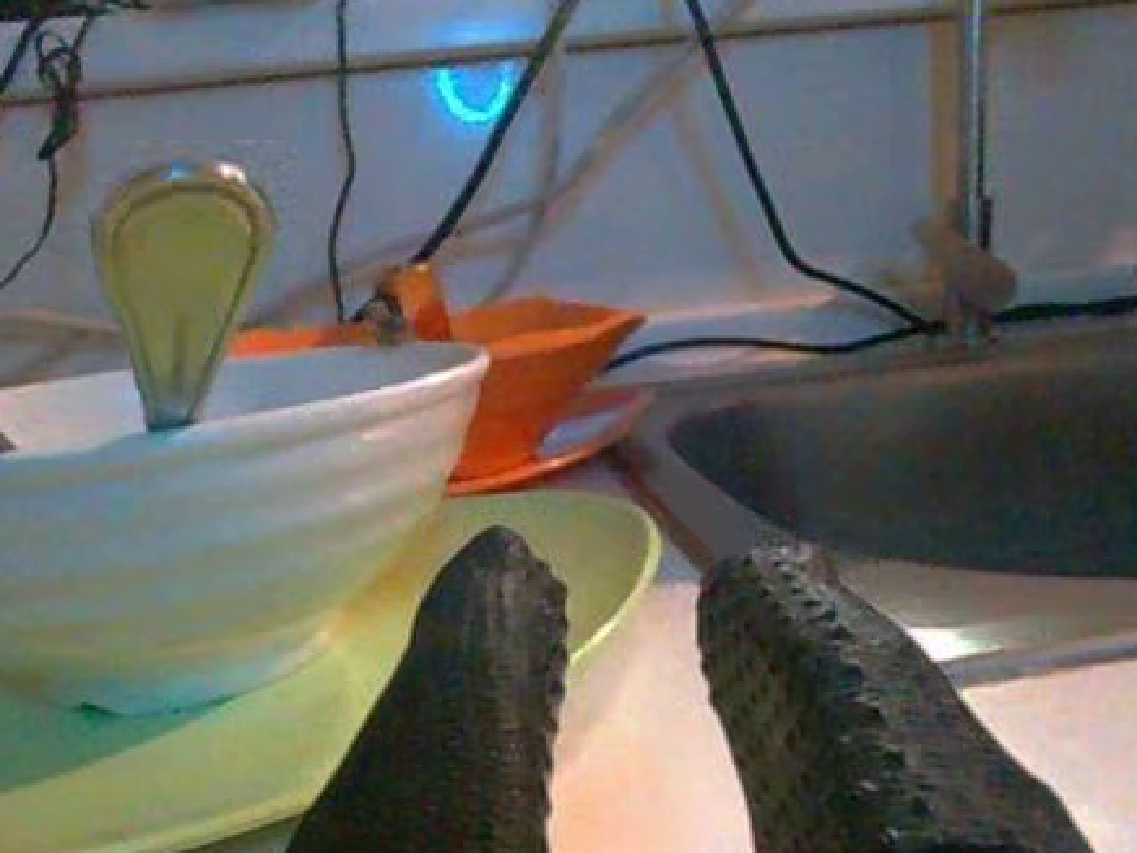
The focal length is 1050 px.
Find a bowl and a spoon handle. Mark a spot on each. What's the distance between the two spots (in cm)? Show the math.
Bowl: pixel (131, 531), depth: about 18.3 cm
Spoon handle: pixel (178, 276), depth: about 18.1 cm
Offset in the image plane: about 4.5 cm
Depth offset = 18.3 - 18.1 = 0.2 cm
Total distance = sqrt(offset in the image plane^2 + depth offset^2) = sqrt(4.5^2 + 0.2^2) = 4.5 cm
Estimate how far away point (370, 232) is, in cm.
60.5
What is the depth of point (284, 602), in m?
0.22
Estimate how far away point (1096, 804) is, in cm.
16.7
